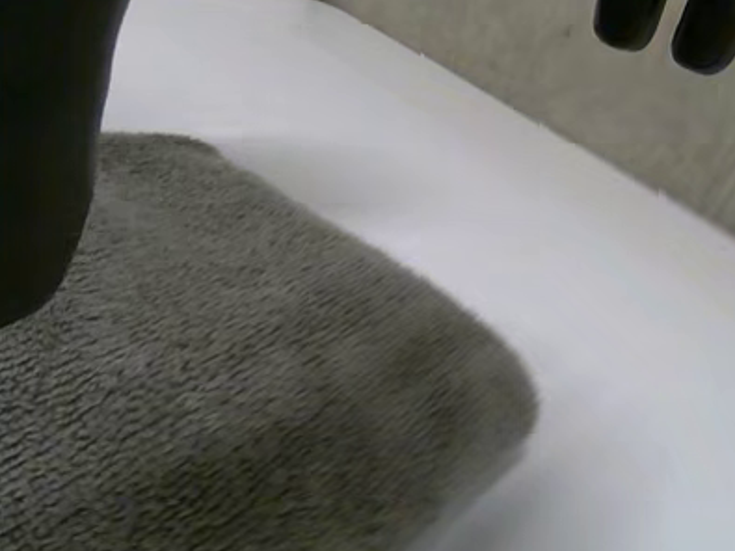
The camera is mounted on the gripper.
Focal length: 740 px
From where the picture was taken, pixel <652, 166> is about 678 millimeters away.
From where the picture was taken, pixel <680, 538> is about 320 millimeters away.
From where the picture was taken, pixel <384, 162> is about 545 millimeters away.
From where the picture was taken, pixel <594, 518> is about 315 millimeters away.
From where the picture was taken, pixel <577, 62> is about 710 millimeters away.
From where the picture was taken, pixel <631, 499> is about 331 millimeters away.
